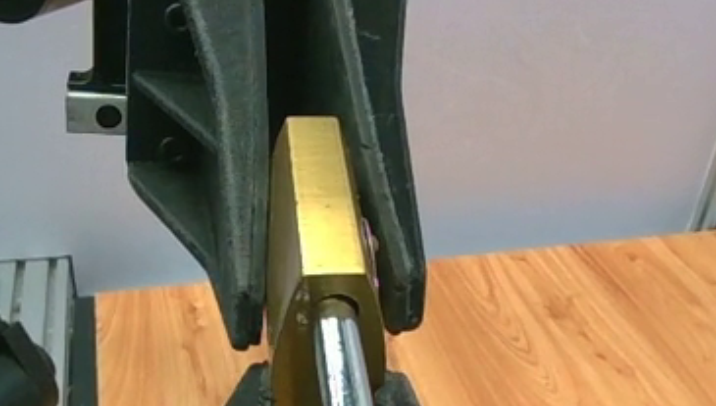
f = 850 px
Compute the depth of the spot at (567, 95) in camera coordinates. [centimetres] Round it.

87 centimetres

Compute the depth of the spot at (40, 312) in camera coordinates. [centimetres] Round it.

76 centimetres

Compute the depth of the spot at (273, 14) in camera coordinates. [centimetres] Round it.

17 centimetres

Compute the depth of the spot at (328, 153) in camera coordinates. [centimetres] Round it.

13 centimetres

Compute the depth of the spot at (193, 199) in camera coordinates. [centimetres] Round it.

18 centimetres

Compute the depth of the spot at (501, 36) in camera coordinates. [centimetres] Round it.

82 centimetres

